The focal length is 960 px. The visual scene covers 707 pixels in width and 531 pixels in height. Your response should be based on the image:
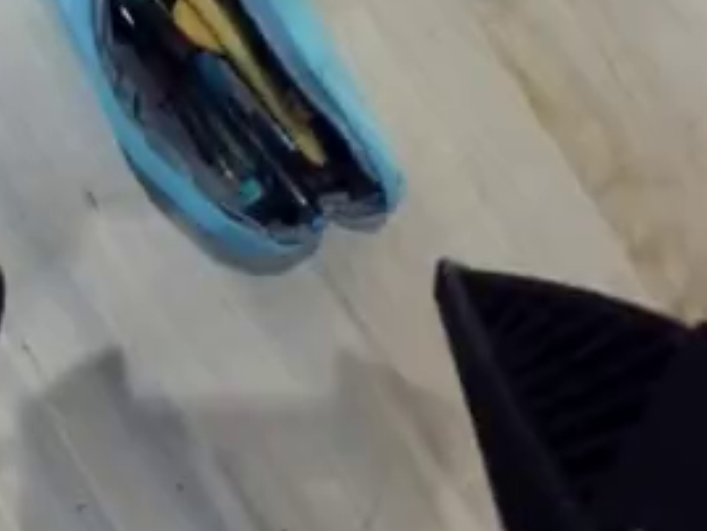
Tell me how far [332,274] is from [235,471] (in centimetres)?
10.5

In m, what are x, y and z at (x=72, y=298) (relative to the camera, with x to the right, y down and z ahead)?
(-0.134, 0.016, 0.445)

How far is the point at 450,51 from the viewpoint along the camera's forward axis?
490 millimetres

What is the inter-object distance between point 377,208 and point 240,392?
112mm

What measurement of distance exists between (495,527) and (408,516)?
0.139 ft

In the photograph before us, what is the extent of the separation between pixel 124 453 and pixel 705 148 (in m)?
0.33

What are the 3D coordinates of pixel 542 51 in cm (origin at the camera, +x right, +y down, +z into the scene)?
(9.4, -10.9, 50.1)

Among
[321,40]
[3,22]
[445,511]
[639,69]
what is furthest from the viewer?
[639,69]

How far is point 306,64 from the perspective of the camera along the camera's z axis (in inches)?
15.56

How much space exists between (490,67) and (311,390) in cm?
18.5

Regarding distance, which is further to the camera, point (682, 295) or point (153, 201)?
point (682, 295)

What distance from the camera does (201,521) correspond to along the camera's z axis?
453 millimetres

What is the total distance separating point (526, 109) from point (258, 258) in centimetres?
15.5

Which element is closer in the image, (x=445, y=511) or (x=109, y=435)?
(x=109, y=435)

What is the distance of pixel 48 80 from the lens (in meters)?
0.45

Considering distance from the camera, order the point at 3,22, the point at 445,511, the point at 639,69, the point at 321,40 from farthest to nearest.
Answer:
the point at 639,69 → the point at 445,511 → the point at 3,22 → the point at 321,40

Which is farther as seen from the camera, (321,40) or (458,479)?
(458,479)

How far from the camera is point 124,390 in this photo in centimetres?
44.8

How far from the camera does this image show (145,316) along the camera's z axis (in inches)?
17.80

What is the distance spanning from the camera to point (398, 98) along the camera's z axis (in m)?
0.48

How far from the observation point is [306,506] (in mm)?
464

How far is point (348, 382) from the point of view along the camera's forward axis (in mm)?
471

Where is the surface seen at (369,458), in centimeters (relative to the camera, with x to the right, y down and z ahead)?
(0.6, 9.2, 47.2)
